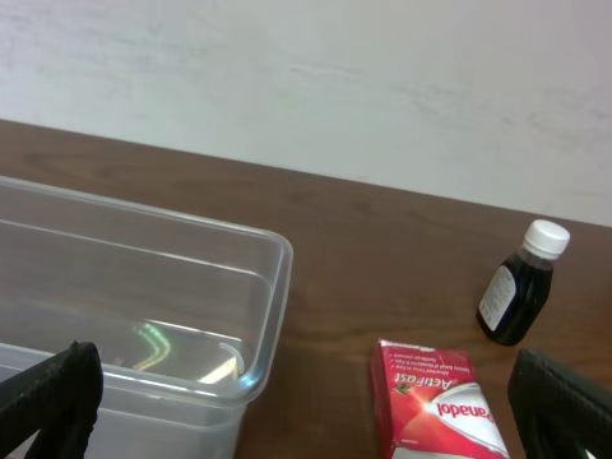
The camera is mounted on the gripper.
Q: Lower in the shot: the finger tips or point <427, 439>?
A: point <427, 439>
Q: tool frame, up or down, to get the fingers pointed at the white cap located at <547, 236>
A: down
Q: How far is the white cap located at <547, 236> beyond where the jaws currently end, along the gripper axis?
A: 22.4 centimeters
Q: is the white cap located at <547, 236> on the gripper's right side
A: yes
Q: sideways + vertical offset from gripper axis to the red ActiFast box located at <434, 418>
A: right 7.7 centimeters, down 13.6 centimeters
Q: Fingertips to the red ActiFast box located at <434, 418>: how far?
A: 18.9 centimeters
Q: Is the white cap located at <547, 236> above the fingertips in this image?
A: yes
